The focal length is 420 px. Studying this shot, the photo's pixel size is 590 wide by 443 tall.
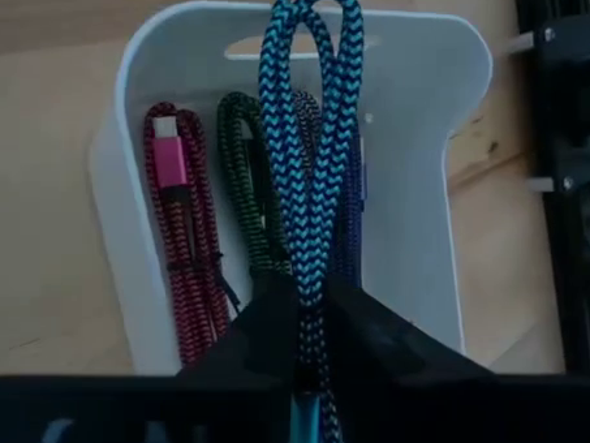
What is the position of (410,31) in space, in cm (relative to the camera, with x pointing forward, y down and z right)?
(14.2, -6.3, 3.8)

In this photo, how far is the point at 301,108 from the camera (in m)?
0.176

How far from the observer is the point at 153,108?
13.8 centimetres

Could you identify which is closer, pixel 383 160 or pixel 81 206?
pixel 81 206

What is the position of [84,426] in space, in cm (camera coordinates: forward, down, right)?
(3.3, 1.7, -1.7)

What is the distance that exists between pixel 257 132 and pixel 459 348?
0.125m

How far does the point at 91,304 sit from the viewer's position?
5.68 inches

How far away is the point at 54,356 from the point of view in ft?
0.450

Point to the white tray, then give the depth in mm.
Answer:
(425,206), 187 mm

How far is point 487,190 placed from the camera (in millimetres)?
297

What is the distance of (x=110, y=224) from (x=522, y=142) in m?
0.302

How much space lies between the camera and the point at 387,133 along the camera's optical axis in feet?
0.621

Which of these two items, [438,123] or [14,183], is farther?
[438,123]

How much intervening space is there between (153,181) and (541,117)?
295 millimetres

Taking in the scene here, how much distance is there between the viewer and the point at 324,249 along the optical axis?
0.092 metres

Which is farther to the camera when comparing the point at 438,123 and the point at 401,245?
the point at 401,245

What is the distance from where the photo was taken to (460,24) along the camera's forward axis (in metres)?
0.141

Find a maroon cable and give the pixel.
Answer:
[179,231]

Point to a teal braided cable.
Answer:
(308,138)

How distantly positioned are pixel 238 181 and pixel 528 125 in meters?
0.261
